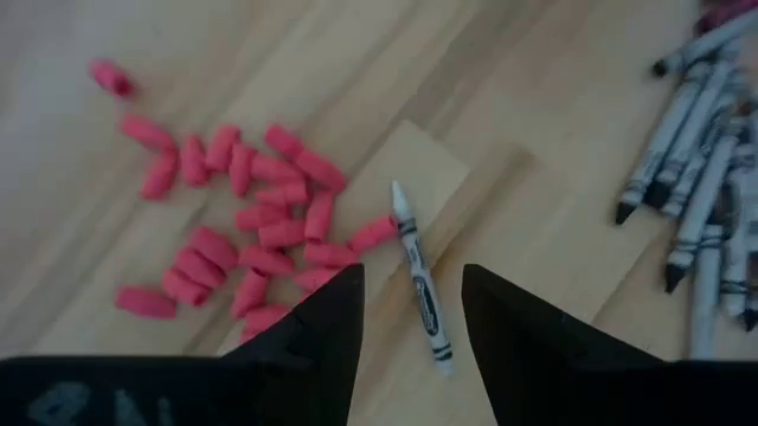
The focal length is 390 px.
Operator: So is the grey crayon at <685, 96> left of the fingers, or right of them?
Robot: right
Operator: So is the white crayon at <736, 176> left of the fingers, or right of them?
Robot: right
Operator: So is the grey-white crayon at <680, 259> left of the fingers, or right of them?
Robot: right
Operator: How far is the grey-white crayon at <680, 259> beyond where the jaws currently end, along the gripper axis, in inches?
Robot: about 2.7 in
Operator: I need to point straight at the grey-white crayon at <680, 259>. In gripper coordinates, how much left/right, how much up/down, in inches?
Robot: right 5.3 in and down 1.0 in
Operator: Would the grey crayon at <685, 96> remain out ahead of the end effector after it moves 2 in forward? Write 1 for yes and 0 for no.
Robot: 1
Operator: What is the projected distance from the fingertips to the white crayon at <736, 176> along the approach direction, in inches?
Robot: about 3.4 in
